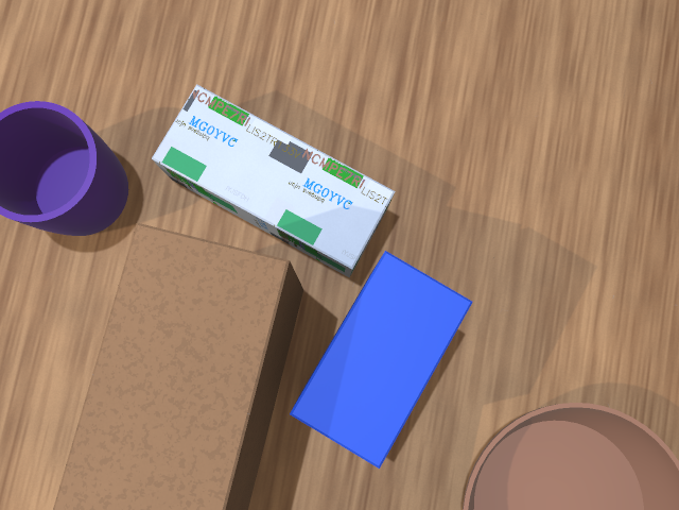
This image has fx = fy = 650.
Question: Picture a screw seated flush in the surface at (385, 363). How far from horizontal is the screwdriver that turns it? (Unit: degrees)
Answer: about 90°

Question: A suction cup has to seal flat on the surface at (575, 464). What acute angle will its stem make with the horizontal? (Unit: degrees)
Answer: about 90°

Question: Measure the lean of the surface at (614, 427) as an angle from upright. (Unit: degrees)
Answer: about 20°

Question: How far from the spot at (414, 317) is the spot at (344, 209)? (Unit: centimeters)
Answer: about 7cm

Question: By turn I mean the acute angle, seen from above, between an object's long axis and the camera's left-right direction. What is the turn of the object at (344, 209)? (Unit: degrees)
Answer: about 29°

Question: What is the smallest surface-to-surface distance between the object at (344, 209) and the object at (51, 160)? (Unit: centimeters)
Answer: about 2cm

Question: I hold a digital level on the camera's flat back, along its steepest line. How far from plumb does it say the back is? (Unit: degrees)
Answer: about 82°

